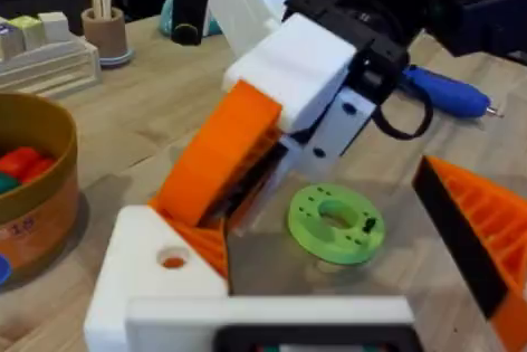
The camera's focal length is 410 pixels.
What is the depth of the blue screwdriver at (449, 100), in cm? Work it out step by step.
Actual size ~ 4.7 cm
Edges: (446, 112), (457, 80)
Apparent size = sqrt((457 - 446)**2 + (112 - 80)**2) = 34 px
Distance = focal length * actual size / apparent size = 410 * 4.7 / 34 = 56.7 cm
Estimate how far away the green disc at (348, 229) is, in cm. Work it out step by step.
Actual size ~ 8.5 cm
Edges: (292, 202), (379, 245)
Apparent size = sqrt((379 - 292)**2 + (245 - 202)**2) = 97 px
Distance = focal length * actual size / apparent size = 410 * 8.5 / 97 = 35.9 cm
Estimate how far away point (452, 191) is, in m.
0.150
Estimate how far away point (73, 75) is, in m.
0.540
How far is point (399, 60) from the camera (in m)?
0.184
